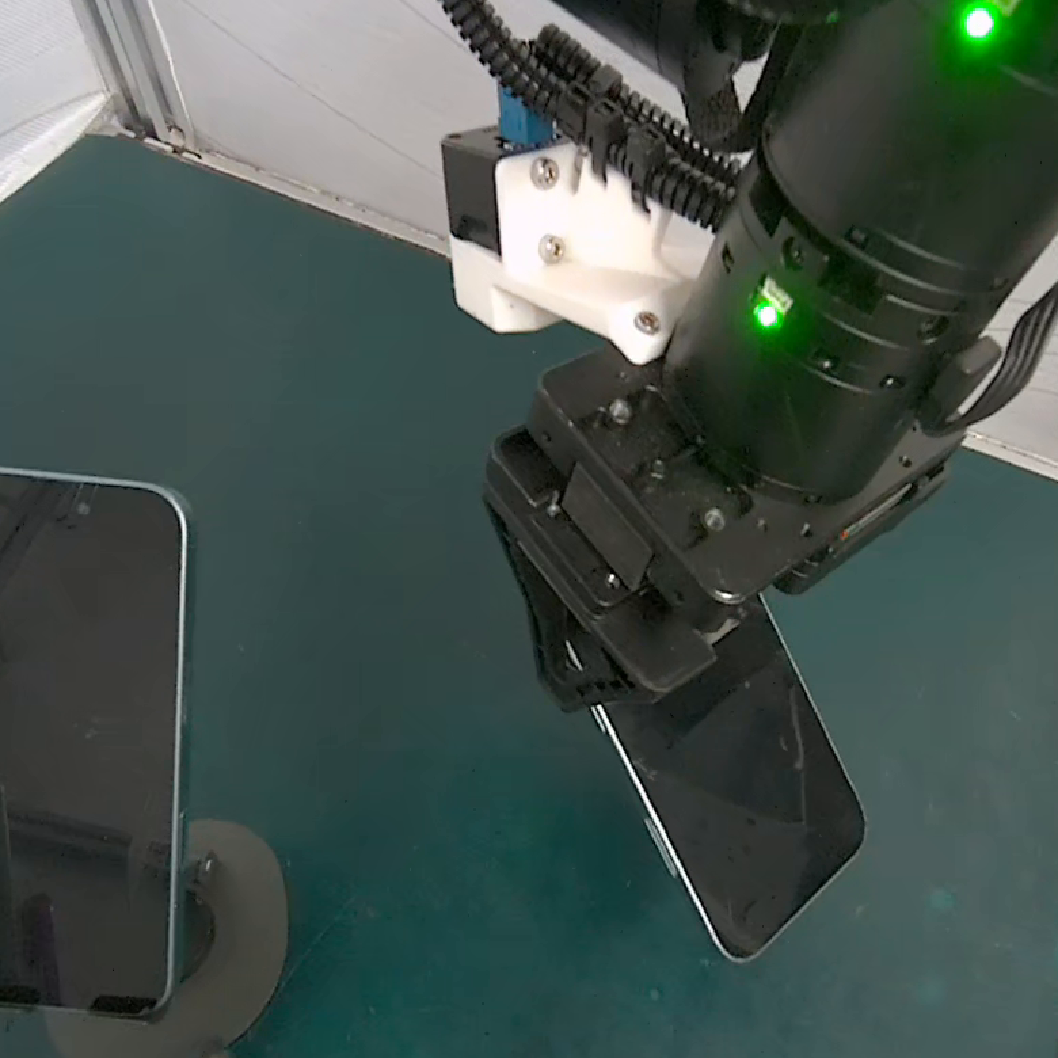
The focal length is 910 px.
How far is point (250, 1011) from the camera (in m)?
0.318
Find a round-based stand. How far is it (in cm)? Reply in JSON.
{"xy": [233, 875], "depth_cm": 34.2}
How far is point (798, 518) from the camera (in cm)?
20.2
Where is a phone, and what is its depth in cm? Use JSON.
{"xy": [53, 554], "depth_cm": 24.7}
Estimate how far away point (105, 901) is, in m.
0.261
